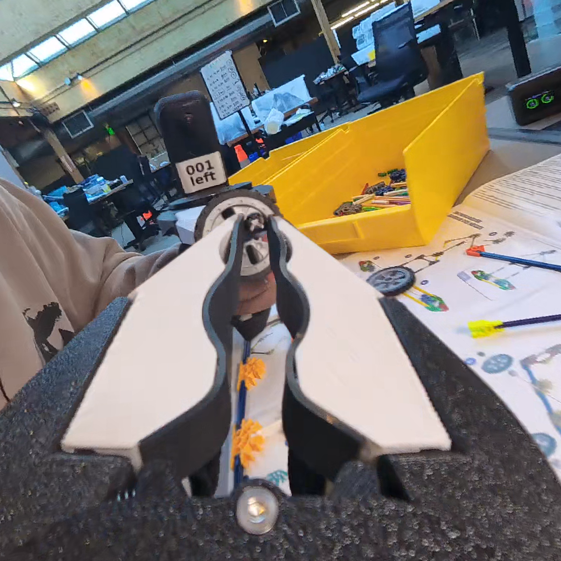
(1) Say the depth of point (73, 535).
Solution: 2.0 in.
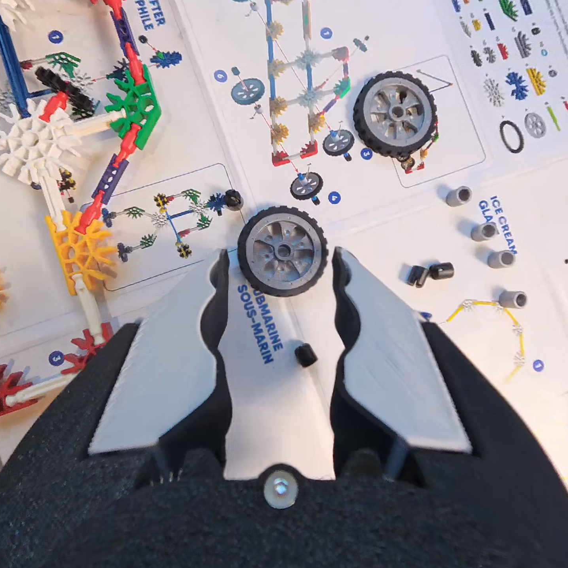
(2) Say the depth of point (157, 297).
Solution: 6.1 in.
